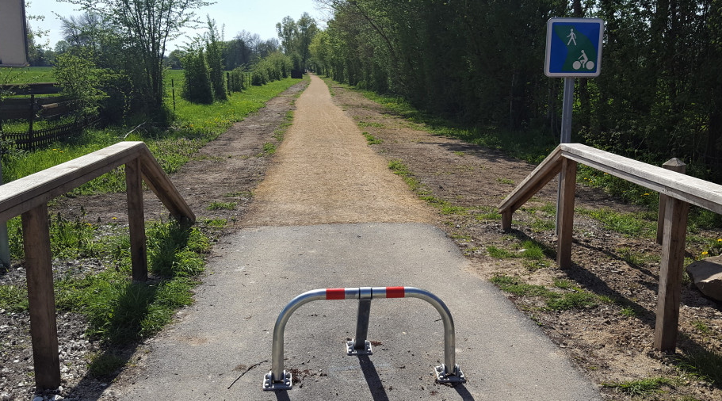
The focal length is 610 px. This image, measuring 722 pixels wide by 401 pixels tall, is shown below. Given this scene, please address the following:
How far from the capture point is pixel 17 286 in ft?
17.7

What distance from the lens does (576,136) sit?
13601 millimetres

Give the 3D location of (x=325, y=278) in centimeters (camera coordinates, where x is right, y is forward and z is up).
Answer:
(-33, 563, -72)

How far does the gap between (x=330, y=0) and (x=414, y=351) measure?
3766 centimetres

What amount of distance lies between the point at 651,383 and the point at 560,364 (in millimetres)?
546

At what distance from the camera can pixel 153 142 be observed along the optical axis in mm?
16096

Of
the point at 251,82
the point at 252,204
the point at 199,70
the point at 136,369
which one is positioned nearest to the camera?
the point at 136,369

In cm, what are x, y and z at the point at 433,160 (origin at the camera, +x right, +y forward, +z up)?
(160, 1360, 89)

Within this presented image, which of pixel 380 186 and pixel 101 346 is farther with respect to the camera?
pixel 380 186

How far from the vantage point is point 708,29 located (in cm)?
922

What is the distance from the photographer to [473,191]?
1010 cm

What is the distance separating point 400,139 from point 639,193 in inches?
346

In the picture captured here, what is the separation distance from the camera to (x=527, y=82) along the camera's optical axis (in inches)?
716

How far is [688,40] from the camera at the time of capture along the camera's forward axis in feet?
31.5

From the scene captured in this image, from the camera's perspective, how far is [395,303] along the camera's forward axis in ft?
16.8

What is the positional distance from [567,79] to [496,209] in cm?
219

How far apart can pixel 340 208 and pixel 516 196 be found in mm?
2655

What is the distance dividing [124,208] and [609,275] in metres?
6.53

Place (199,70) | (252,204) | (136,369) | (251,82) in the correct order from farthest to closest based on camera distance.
(251,82) > (199,70) > (252,204) > (136,369)

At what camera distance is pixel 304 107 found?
31.3 metres

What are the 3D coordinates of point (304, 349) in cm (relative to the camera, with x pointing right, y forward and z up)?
(-38, 416, -102)

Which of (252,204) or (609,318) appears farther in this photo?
(252,204)

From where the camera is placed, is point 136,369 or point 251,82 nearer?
point 136,369
